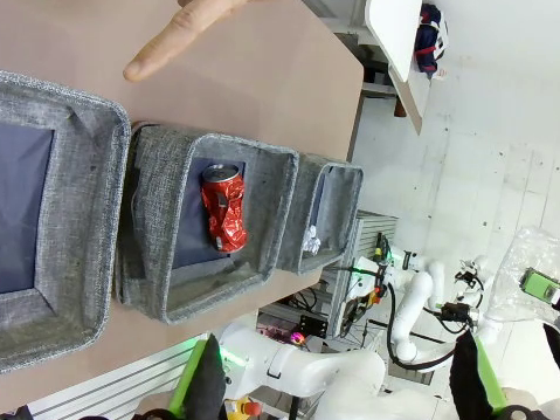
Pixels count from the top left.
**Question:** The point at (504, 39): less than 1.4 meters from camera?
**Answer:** nope

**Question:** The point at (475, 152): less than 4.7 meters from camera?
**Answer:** yep

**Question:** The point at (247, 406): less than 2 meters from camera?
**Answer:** yep

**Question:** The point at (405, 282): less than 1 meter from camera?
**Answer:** nope

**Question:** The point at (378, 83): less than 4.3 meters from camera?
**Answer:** yep

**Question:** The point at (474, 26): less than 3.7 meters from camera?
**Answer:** yep

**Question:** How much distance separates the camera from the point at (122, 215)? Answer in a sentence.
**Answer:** In this image, the depth of the point at (122, 215) is roughly 0.46 meters.

